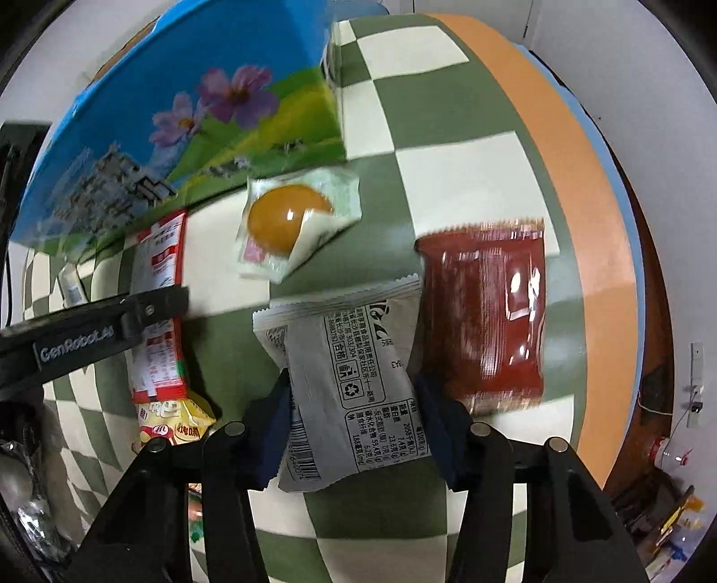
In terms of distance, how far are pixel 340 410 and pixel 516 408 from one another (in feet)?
0.28

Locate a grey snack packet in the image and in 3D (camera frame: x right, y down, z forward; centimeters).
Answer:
(345, 372), at (-0.4, 2.4, 9.7)

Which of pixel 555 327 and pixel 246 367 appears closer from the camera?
pixel 555 327

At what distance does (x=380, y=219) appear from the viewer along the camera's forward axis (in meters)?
0.13

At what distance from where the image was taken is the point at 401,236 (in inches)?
5.12

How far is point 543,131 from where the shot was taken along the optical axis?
0.11 meters

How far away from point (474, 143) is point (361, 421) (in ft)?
0.49

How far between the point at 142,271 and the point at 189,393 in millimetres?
104

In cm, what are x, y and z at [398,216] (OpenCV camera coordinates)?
(2.0, -4.4, 13.2)

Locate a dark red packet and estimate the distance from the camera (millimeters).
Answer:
(484, 314), 116 millimeters

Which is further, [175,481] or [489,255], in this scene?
[489,255]

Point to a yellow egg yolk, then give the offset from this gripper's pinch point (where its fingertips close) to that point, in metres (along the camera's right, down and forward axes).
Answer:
[291, 219], offset (-0.033, -0.078, -0.002)

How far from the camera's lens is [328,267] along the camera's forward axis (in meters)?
0.13

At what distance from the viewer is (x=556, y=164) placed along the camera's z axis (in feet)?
0.36

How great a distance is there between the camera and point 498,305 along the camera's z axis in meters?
0.11

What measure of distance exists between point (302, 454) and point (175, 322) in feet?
0.38

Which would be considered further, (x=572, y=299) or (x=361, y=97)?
(x=361, y=97)

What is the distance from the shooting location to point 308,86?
8.9cm

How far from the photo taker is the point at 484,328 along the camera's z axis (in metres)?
0.12

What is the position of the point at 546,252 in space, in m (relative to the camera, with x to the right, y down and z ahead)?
(0.094, -0.026, 0.113)
